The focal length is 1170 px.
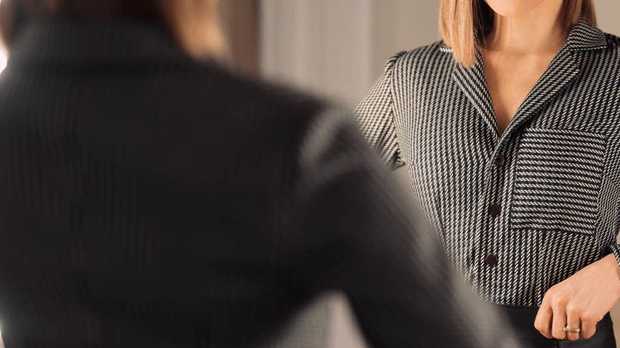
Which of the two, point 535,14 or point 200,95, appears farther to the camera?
point 535,14

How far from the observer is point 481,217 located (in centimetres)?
128

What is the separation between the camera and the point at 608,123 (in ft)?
4.15

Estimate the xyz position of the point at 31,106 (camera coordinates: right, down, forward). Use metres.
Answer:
(-0.14, -0.03, 0.59)

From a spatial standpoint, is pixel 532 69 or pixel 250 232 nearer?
pixel 250 232

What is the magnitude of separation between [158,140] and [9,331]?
16 cm

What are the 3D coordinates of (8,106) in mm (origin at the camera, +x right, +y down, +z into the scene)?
(-156, -35, 593)

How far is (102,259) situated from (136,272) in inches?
0.8

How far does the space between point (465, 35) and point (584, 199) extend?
22 cm

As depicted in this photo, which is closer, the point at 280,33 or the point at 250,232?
the point at 250,232

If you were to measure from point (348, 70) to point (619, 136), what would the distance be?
0.31 metres

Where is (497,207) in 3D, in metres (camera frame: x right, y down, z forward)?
(0.20, 0.04, 1.28)

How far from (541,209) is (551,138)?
0.08 m

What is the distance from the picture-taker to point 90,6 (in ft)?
1.88

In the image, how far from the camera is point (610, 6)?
1.26 metres

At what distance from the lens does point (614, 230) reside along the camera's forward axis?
50.1 inches

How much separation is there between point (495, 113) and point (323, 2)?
234 mm

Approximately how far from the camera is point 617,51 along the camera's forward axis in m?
1.27

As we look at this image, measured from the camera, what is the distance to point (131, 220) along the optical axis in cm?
57

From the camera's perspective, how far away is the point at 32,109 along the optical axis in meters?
0.59

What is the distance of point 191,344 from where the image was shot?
0.58 m
